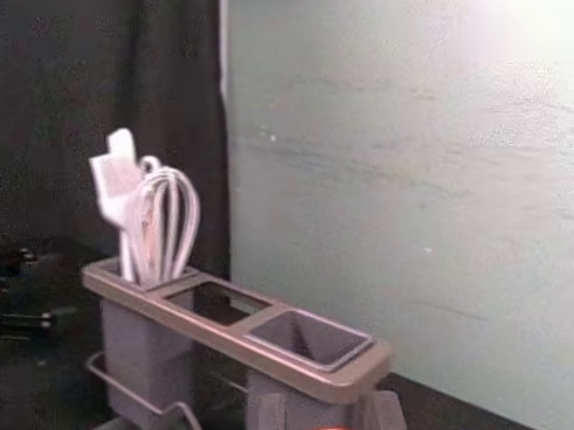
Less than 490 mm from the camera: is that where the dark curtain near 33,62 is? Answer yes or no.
No

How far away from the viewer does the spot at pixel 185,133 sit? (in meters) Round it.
That's 1.02 m.

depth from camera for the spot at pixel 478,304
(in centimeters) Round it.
About 82 cm from the camera.

